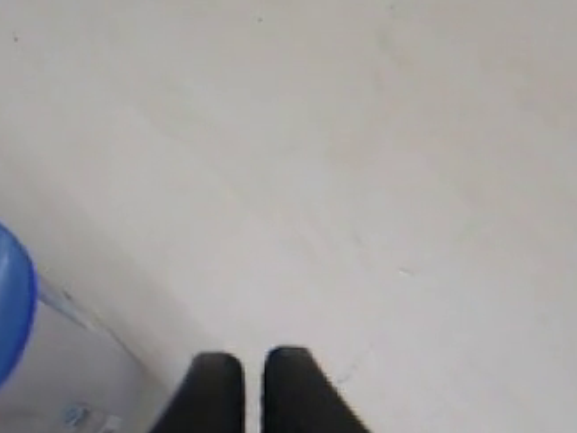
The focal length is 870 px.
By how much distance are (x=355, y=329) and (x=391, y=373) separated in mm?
19

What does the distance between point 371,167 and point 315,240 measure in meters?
0.035

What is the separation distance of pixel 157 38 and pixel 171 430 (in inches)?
11.12

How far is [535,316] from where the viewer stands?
303mm

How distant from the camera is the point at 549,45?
1.097 ft

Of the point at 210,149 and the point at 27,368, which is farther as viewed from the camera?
the point at 210,149

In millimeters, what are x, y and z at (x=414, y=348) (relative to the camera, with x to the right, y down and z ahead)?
(43, 45, 304)

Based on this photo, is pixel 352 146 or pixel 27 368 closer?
pixel 27 368

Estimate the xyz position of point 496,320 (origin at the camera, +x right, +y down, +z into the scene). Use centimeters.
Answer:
(7.0, 3.5, 30.4)

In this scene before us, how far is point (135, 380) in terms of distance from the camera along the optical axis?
303 mm

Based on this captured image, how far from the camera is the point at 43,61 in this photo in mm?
357

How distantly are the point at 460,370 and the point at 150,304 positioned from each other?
0.111 m

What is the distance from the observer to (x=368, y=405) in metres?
0.299

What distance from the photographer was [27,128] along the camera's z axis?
34.8cm

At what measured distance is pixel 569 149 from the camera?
12.62 inches

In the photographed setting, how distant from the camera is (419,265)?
31.3cm

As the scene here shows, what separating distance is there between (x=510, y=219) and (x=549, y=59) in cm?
6.4

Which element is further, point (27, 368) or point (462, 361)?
point (462, 361)

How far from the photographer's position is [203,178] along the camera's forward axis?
332mm

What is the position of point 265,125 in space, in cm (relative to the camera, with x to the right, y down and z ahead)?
(-0.9, -3.5, 33.6)

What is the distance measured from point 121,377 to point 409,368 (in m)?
0.097
